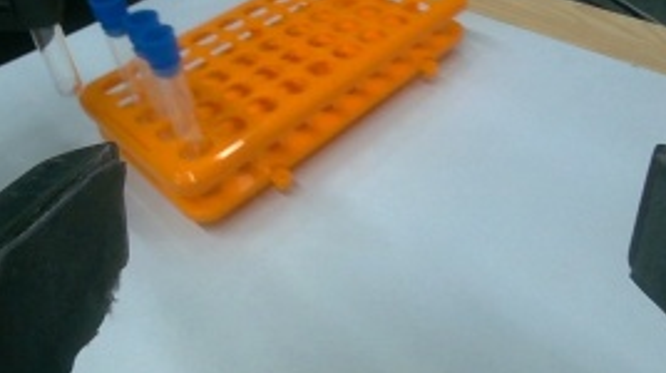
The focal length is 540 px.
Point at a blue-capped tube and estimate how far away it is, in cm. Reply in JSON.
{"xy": [152, 38], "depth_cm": 23.0}
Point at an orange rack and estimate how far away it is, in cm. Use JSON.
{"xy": [314, 50], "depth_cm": 33.3}
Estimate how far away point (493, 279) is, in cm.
25.6
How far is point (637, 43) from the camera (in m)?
0.419
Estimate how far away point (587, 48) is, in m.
0.421
